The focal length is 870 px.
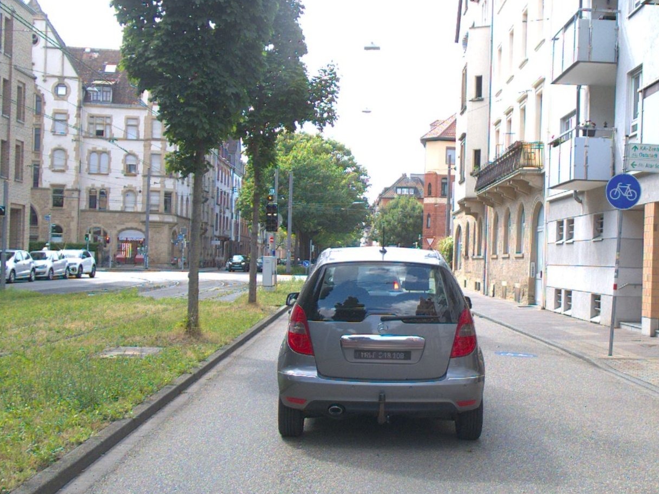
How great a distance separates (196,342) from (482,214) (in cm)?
3111

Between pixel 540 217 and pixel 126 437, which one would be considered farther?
pixel 540 217

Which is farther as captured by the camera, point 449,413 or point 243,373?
point 243,373

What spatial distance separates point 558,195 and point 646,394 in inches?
672

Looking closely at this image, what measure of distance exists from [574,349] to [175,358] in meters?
7.54

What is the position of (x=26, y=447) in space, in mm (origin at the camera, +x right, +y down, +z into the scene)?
(-2119, 1338, 6270)

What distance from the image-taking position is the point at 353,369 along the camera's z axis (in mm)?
6992

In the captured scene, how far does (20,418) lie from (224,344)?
662 centimetres

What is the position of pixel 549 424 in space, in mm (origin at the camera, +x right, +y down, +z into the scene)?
(2104, 1617, 8226)

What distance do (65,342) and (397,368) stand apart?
28.4 ft

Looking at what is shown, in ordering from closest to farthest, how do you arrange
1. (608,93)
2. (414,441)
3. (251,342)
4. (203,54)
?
(414,441) < (203,54) < (251,342) < (608,93)

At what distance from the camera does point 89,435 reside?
23.1 ft

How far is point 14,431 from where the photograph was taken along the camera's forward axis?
7.01m

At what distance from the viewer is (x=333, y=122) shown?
23.5 m

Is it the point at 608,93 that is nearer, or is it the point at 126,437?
the point at 126,437

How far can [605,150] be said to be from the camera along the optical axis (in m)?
21.5

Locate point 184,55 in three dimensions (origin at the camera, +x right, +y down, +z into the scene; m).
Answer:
(-2.25, -2.84, 13.80)

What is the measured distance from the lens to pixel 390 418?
7.01m

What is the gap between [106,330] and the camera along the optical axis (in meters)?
16.2

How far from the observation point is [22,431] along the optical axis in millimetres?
7105

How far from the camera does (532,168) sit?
31.7 metres

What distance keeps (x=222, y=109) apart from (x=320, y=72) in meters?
9.38

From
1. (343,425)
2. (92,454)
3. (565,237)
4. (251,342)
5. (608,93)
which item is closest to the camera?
(92,454)
